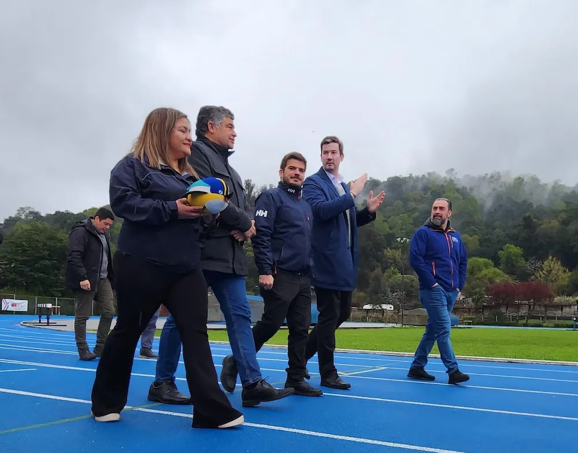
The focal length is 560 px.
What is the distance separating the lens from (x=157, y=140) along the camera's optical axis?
3.64m

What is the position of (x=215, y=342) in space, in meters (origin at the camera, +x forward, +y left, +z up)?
(12.38, 1.63, -2.58)

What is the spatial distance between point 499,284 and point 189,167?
68.1m

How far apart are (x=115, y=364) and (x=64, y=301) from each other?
40.9 meters

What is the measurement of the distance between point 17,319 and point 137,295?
32.8 meters

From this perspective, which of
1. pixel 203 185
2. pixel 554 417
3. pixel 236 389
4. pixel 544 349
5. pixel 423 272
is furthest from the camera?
pixel 544 349

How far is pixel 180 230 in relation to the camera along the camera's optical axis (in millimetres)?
3410

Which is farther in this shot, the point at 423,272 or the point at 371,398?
the point at 423,272

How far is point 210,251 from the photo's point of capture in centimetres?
396

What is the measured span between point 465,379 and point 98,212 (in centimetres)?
533

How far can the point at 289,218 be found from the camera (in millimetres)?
4871

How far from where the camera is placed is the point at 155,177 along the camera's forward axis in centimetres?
349

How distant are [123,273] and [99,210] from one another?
485 centimetres

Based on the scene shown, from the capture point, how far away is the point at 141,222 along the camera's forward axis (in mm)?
3283

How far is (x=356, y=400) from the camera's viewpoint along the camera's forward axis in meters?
4.64

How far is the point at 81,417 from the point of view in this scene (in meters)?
3.60

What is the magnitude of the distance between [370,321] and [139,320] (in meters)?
51.0

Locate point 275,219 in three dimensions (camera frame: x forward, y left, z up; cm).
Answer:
(488, 12, 6)

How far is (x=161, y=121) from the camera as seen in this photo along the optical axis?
367 cm

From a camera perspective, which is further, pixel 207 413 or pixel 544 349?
pixel 544 349

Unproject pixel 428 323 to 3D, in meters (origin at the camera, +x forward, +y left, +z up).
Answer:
(6.44, -1.61, -1.12)

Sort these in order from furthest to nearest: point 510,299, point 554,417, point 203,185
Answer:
1. point 510,299
2. point 554,417
3. point 203,185

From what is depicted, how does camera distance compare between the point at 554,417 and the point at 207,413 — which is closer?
the point at 207,413
